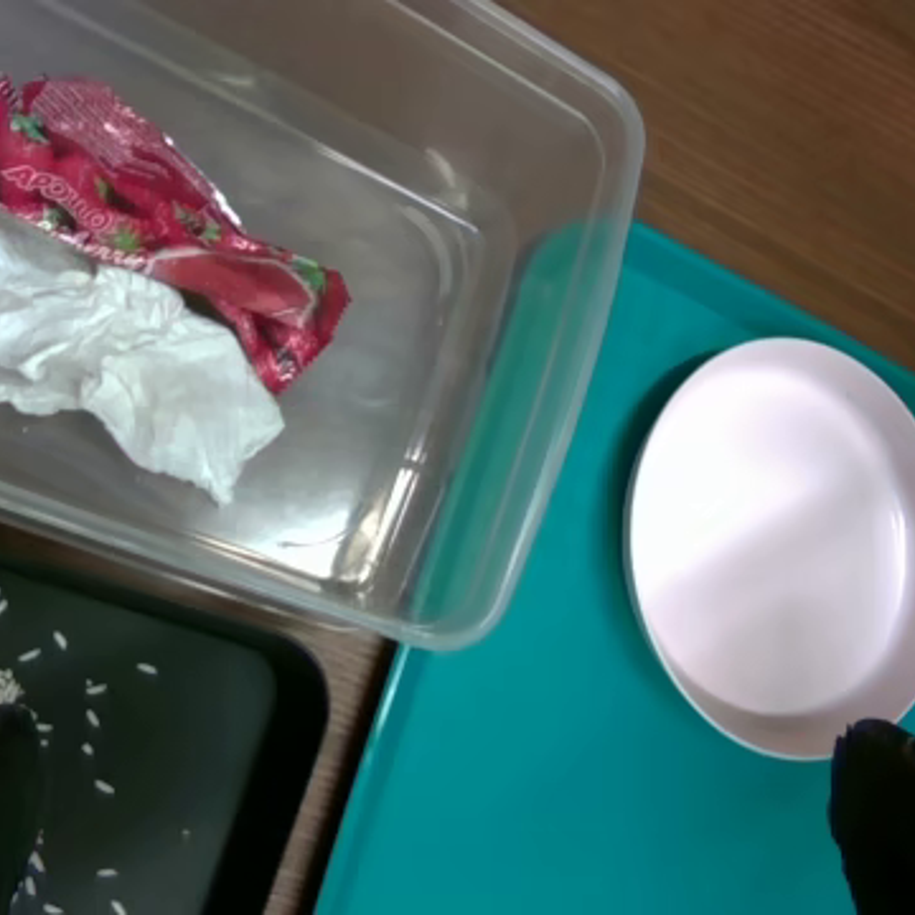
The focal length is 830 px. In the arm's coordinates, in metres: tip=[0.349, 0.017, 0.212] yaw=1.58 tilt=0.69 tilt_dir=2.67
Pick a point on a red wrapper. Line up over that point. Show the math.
Red wrapper: pixel (41, 143)
Where the gripper would land: (219, 633)
Gap right in the image ~ -0.066 m
Gap up in the image ~ 0.151 m
Image right, in the arm's axes = (cos(yaw), sin(yaw)) = (cos(1.58), sin(1.58)) = (-0.009, 1.000)
Image up, in the arm's axes = (-sin(yaw), cos(yaw)) = (-1.000, -0.009)
Move = gap right * image right + gap up * image up = -0.066 * (-0.009, 1.000) + 0.151 * (-1.000, -0.009) = (-0.150, -0.067) m
Goal = tip + move = (0.349, 0.017) + (-0.150, -0.067) = (0.199, -0.050) m
Distance to move = sqrt((-0.150)**2 + (-0.067)**2) = 0.164 m
Lined up before moving (within 0.02 m)? 0.164 >= 0.02, so no
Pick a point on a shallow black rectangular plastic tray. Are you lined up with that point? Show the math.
Shallow black rectangular plastic tray: pixel (204, 740)
Where the gripper would land: (219, 633)
Gap right in the image ~ -0.003 m
Gap up in the image ~ -0.038 m
Image right, in the arm's axes = (cos(yaw), sin(yaw)) = (cos(1.58), sin(1.58)) = (-0.009, 1.000)
Image up, in the arm's axes = (-sin(yaw), cos(yaw)) = (-1.000, -0.009)
Move = gap right * image right + gap up * image up = -0.003 * (-0.009, 1.000) + (-0.038) * (-1.000, -0.009) = (0.038, -0.003) m
Goal = tip + move = (0.349, 0.017) + (0.038, -0.003) = (0.387, 0.014) m
Distance to move = sqrt(0.038**2 + (-0.003)**2) = 0.038 m
Lined up (within 0.02 m)? 0.038 >= 0.02, so no
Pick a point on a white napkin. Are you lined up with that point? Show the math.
White napkin: pixel (69, 334)
Where the gripper would land: (219, 633)
Gap right in the image ~ -0.054 m
Gap up in the image ~ 0.095 m
Image right, in the arm's axes = (cos(yaw), sin(yaw)) = (cos(1.58), sin(1.58)) = (-0.009, 1.000)
Image up, in the arm's axes = (-sin(yaw), cos(yaw)) = (-1.000, -0.009)
Move = gap right * image right + gap up * image up = -0.054 * (-0.009, 1.000) + 0.095 * (-1.000, -0.009) = (-0.095, -0.055) m
Goal = tip + move = (0.349, 0.017) + (-0.095, -0.055) = (0.254, -0.038) m
Distance to move = sqrt((-0.095)**2 + (-0.055)**2) = 0.110 m
Lined up (within 0.02 m)? 0.110 >= 0.02, so no
